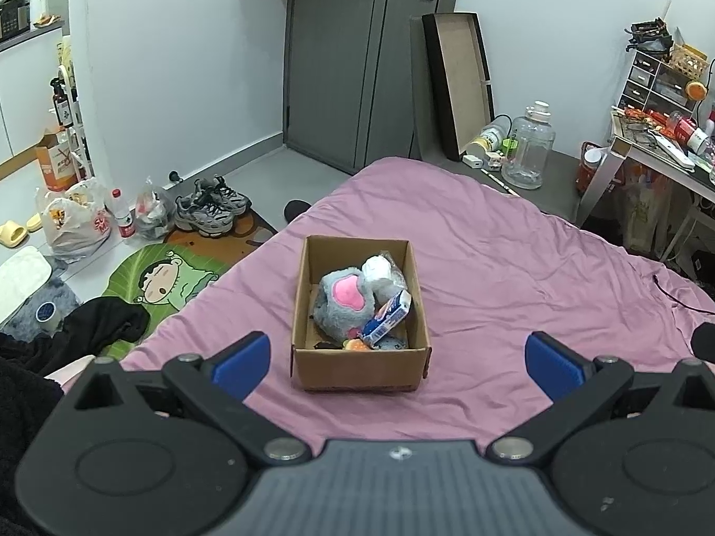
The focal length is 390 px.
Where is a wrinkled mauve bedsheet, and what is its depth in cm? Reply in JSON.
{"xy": [508, 270], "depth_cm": 68.8}
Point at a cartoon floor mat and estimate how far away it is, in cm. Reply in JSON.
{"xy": [158, 280], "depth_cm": 111.5}
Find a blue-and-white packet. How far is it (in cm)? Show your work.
Pixel: (388, 317)
Edges: (363, 343), (410, 294)
Size in pixels = sqrt((410 - 363)^2 + (343 - 294)^2) = 68 px
Real size ≈ 8.7 cm
Distance = focal length * real size / size in pixels = 390 * 8.7 / 68 = 49.9 cm
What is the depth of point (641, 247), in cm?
104.5
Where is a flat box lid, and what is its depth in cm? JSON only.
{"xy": [458, 81], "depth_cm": 108.7}
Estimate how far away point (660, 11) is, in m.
0.814
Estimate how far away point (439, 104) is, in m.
1.010
